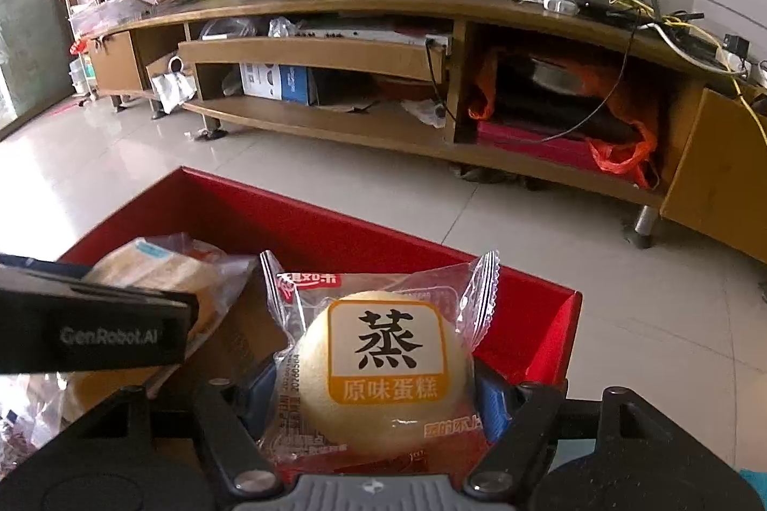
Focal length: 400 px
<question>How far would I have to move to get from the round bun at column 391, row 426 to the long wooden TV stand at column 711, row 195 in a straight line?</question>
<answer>0.671 m.</answer>
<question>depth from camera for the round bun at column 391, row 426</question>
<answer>0.102 m.</answer>
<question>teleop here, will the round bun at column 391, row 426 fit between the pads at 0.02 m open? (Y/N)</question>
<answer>N.</answer>
